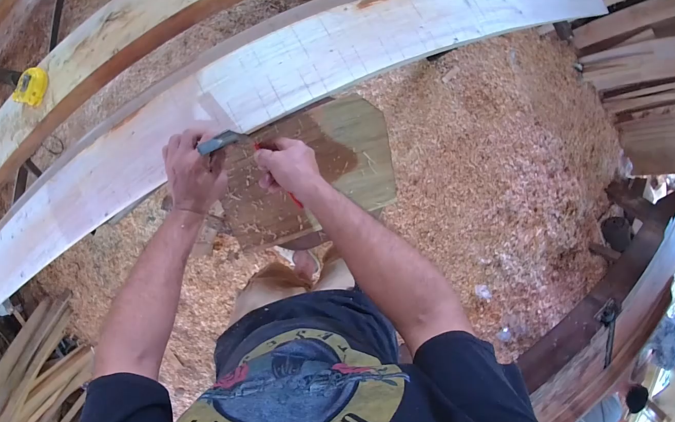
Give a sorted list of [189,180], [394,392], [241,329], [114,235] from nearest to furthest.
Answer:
[394,392]
[189,180]
[241,329]
[114,235]

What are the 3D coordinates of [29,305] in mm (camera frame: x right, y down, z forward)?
(-1836, 545, 1160)

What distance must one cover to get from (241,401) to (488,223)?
4.559ft

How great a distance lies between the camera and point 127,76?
3.536 feet

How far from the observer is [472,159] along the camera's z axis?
136.3 centimetres

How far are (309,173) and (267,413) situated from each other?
32.4cm

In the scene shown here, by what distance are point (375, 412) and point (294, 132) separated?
0.589 m

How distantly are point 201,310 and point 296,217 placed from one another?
0.954m

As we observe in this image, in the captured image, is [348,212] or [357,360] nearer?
[357,360]

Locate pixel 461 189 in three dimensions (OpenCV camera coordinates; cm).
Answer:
(56.8, -10.3, 137.0)

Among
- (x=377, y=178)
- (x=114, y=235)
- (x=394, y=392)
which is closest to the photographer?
(x=394, y=392)

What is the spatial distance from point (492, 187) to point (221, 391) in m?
1.425

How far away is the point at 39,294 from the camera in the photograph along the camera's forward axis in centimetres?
117.1

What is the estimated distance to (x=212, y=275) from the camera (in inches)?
53.23

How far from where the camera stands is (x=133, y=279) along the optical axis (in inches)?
12.85

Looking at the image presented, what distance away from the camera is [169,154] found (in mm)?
424

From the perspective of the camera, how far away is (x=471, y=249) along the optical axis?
1.399 meters

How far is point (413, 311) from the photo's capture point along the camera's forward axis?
352mm

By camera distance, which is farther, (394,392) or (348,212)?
(348,212)

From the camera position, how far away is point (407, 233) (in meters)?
1.394

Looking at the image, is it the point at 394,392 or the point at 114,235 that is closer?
the point at 394,392

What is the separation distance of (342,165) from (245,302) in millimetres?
377

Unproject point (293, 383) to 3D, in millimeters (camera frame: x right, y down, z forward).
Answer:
(-38, 169, 277)
